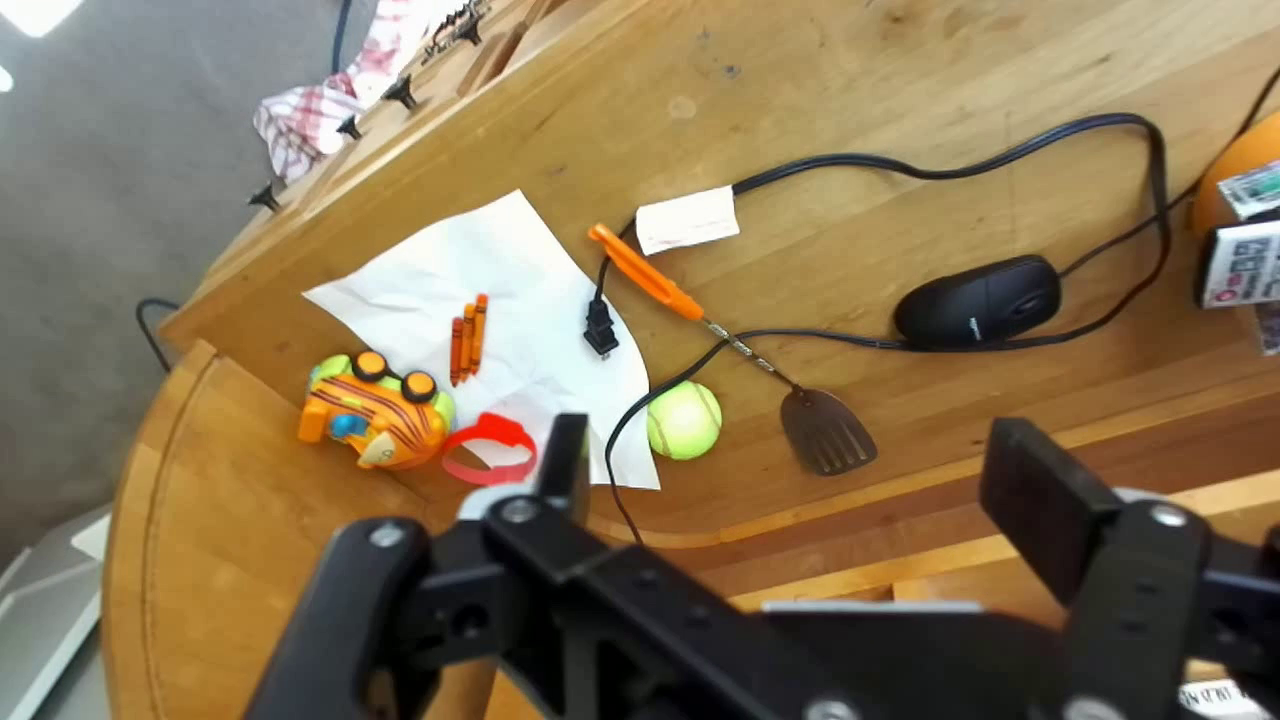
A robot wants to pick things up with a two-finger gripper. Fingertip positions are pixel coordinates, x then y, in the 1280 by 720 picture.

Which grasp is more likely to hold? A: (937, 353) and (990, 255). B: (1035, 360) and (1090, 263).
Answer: A

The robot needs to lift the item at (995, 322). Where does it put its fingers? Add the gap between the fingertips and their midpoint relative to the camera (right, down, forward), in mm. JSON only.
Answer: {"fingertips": [[977, 263], [1028, 347]], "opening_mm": 90, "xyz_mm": [248, -39, 507]}

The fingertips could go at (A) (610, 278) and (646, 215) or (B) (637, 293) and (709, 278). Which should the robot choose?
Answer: B

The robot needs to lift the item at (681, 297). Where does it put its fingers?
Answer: [[630, 294], [681, 245]]

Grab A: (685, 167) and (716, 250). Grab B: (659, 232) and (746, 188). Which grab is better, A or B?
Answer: A

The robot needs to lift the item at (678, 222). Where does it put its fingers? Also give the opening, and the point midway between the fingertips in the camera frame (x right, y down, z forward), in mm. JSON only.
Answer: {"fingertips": [[631, 238], [748, 189]], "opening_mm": 86, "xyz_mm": [28, -97, 483]}

